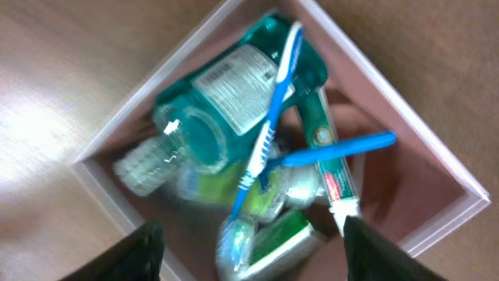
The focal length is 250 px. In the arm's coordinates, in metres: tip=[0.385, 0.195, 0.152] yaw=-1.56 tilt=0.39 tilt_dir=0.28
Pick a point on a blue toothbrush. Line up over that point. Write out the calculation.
Blue toothbrush: at (257, 163)
Going straight down, the gripper lands at: (262, 176)
Offset right in the picture: about -0.003 m
Offset up in the picture: about 0.013 m
Picture right, in the arm's axes = (cos(yaw), sin(yaw)) = (cos(-1.56), sin(-1.56)) = (0.011, -1.000)
Picture up, in the arm's axes = (-sin(yaw), cos(yaw)) = (1.000, 0.011)
Move = offset right * picture right + offset up * picture up = -0.003 * (0.011, -1.000) + 0.013 * (1.000, 0.011) = (0.013, 0.003) m
Target = tip + move = (0.385, 0.195) + (0.013, 0.003) = (0.398, 0.198) m
Distance to move = sqrt(0.013^2 + 0.003^2) = 0.013 m
Lined up to begin with (within 0.02 m)? 0.013 < 0.02, so yes
